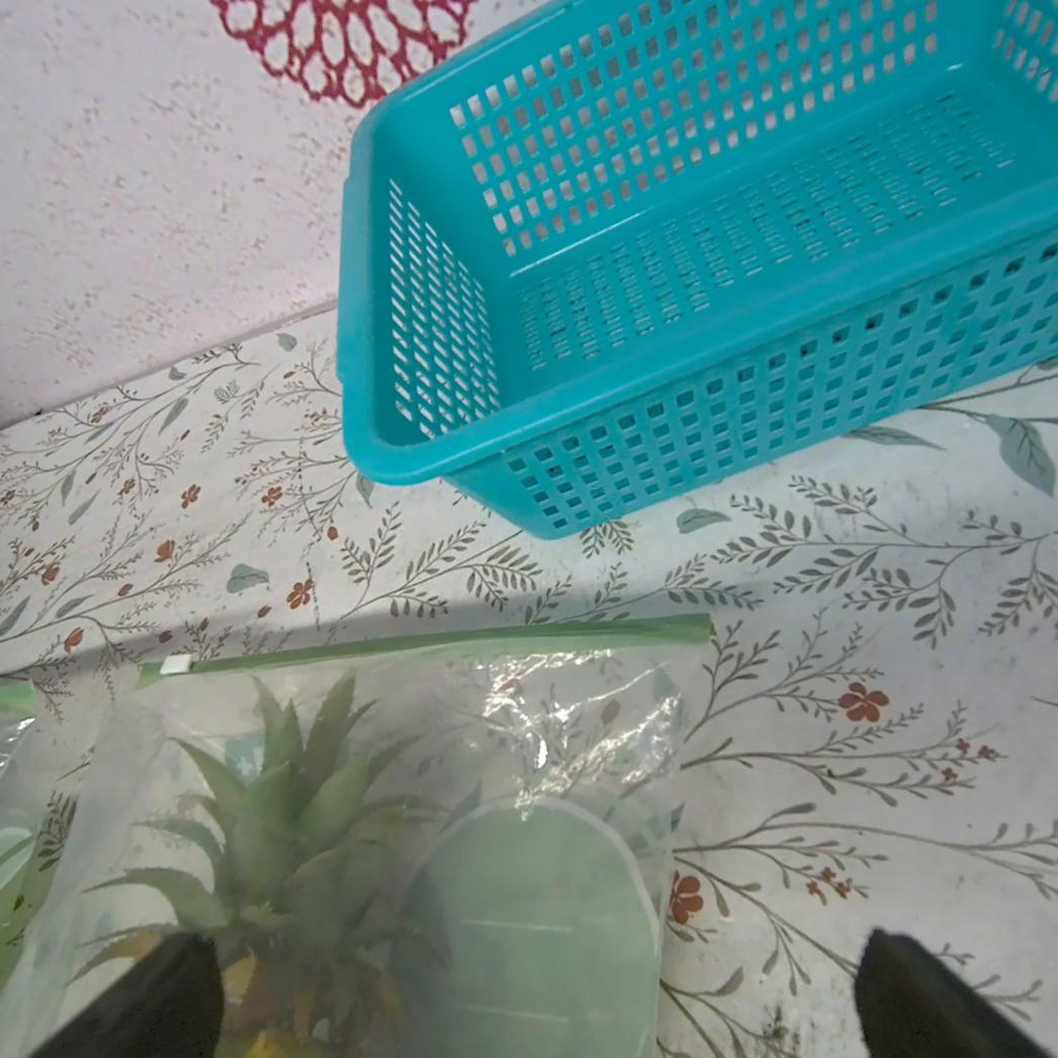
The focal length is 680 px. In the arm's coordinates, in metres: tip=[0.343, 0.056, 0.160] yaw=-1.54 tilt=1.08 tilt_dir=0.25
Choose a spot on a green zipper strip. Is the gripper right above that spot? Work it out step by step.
Green zipper strip: at (693, 627)
Spot straight below the gripper: (722, 1024)
Gap right in the picture: about 0.009 m, ignoring height (the point only appears left of the landing spot because of the viewpoint)
Gap up in the picture: about 0.120 m
Picture right, in the arm's axes = (cos(yaw), sin(yaw)) = (cos(-1.54), sin(-1.54)) = (0.031, -1.000)
Picture up, in the arm's axes = (-sin(yaw), cos(yaw)) = (1.000, 0.031)
Move = gap right * picture right + gap up * picture up = 0.009 * (0.031, -1.000) + 0.120 * (1.000, 0.031) = (0.120, -0.005) m
Goal = tip + move = (0.343, 0.056) + (0.120, -0.005) = (0.463, 0.051) m
Length of the move = sqrt(0.120^2 + (-0.005)^2) = 0.120 m
Lined up (within 0.02 m)? 0.120 >= 0.02, so no
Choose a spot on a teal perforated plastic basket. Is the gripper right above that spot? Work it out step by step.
Teal perforated plastic basket: at (706, 229)
Spot straight below the gripper: (722, 1024)
Gap right in the picture: about 0.040 m, ignoring height (the point only appears left of the landing spot because of the viewpoint)
Gap up in the picture: about 0.362 m
Picture right, in the arm's axes = (cos(yaw), sin(yaw)) = (cos(-1.54), sin(-1.54)) = (0.031, -1.000)
Picture up, in the arm's axes = (-sin(yaw), cos(yaw)) = (1.000, 0.031)
Move = gap right * picture right + gap up * picture up = 0.040 * (0.031, -1.000) + 0.362 * (1.000, 0.031) = (0.363, -0.029) m
Goal = tip + move = (0.343, 0.056) + (0.363, -0.029) = (0.706, 0.027) m
Length of the move = sqrt(0.363^2 + (-0.029)^2) = 0.364 m
Lined up (within 0.02 m)? 0.364 >= 0.02, so no
